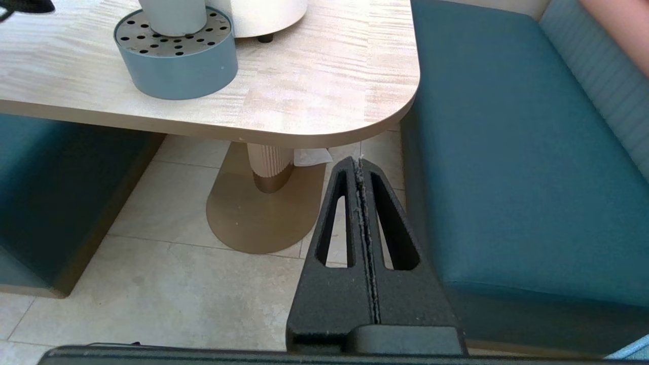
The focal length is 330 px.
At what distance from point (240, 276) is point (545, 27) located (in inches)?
55.23

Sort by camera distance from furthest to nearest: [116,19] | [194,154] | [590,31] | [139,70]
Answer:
[194,154] → [590,31] → [116,19] → [139,70]

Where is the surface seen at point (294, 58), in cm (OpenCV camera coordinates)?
(-4.0, -16.1, 42.3)

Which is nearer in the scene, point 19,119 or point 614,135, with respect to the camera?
point 19,119

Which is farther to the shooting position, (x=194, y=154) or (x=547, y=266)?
(x=194, y=154)

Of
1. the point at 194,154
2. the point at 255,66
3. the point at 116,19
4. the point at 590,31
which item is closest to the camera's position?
the point at 255,66

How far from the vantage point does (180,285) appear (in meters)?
0.976

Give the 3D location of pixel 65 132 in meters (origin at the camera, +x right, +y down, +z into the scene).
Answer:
(-0.633, -0.122, 0.797)

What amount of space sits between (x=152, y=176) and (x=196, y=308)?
1.795 feet

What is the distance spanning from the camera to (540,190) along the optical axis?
71.1cm

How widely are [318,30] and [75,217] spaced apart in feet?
2.783

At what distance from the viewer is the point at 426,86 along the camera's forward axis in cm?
93.8

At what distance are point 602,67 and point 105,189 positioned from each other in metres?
1.524

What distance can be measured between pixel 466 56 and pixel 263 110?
0.925 meters

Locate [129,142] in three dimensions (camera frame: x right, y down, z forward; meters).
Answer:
(-0.643, -0.132, 1.078)

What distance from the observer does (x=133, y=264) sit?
3.295 feet

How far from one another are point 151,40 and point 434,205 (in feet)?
1.948

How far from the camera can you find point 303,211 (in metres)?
1.159

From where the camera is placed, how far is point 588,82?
0.998 metres

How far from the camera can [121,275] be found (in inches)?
38.69

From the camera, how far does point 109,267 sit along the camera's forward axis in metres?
0.994

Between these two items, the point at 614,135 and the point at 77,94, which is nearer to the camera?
the point at 77,94

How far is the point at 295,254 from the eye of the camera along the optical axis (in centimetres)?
105.9
